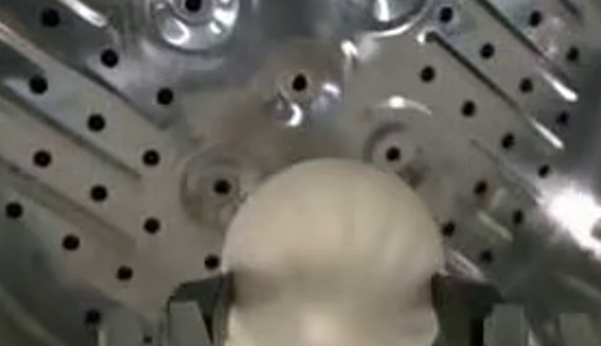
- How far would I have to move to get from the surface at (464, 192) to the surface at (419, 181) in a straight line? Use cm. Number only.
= 2.3
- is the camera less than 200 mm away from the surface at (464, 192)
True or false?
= False
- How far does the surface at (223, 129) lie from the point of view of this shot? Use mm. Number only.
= 272
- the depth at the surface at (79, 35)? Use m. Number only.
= 0.251
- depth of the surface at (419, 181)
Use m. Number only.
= 0.297
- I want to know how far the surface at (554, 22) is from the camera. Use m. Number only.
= 0.293
